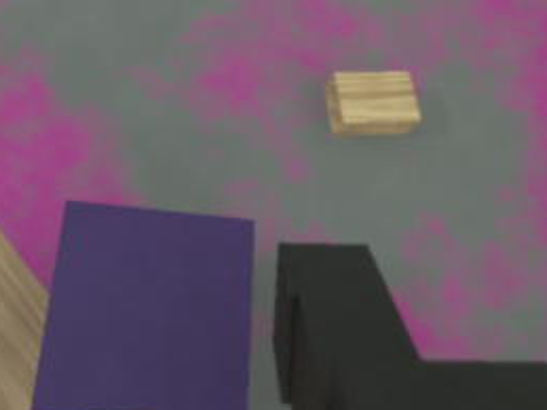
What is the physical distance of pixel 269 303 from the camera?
23.3 centimetres

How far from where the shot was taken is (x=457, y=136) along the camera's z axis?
273 mm

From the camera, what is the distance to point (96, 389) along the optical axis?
163 mm

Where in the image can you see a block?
(148, 315)

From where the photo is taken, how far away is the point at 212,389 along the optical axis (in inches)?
6.67

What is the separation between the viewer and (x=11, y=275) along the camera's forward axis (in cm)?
21.5
